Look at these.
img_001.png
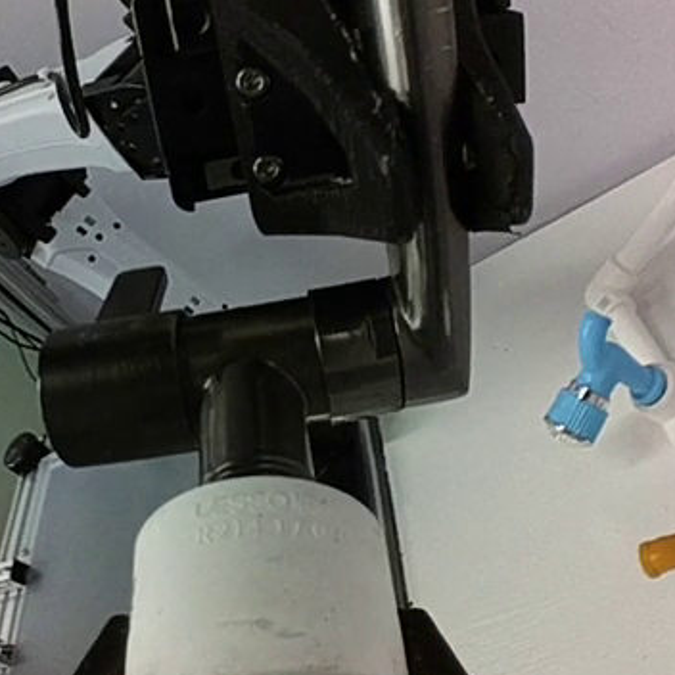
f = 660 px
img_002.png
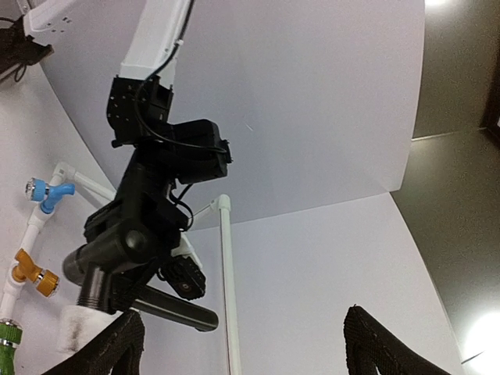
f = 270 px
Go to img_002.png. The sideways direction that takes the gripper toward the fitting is left.
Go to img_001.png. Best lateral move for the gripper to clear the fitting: left.
